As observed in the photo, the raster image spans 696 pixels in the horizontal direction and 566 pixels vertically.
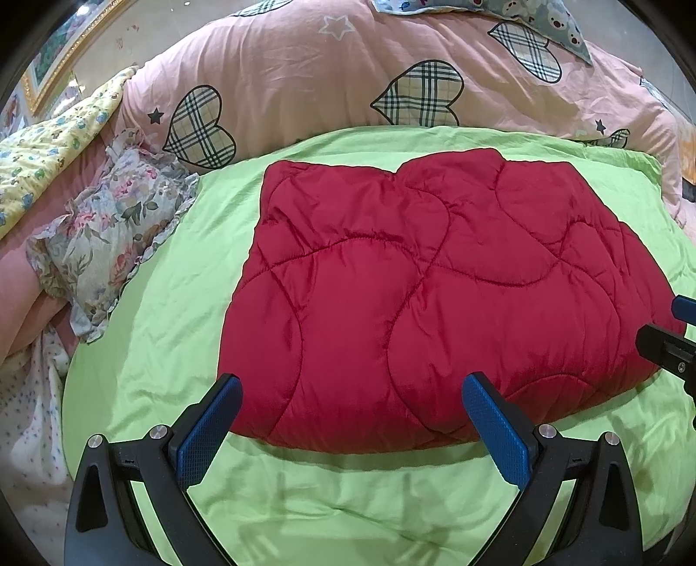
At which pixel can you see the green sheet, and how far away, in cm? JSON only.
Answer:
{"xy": [164, 305], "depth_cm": 39.0}

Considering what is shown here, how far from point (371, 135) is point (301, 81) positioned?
190 mm

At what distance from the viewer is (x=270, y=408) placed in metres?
0.19

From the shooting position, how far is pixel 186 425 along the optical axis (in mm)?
70

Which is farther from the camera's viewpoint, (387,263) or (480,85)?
(480,85)

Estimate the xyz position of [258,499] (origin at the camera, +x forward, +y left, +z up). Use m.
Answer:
(0.212, 0.096, -0.215)

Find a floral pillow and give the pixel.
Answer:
(100, 244)

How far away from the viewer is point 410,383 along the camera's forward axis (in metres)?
0.18

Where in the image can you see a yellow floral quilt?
(48, 148)

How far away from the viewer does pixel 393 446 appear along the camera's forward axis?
19.0cm

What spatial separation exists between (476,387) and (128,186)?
69.7 centimetres

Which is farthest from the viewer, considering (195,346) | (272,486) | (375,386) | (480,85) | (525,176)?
(480,85)

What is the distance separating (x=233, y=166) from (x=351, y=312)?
1.732 feet

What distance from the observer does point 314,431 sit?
0.19 metres

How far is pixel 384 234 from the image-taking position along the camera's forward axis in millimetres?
249

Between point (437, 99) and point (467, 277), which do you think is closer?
point (467, 277)

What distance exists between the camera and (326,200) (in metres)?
0.28

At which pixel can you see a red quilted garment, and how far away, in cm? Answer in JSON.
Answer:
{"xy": [425, 295], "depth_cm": 21.0}

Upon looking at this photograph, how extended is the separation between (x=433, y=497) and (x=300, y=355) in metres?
0.19

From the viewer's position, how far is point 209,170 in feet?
1.84

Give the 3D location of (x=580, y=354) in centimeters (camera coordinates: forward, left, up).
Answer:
(15.1, -17.9, -4.7)
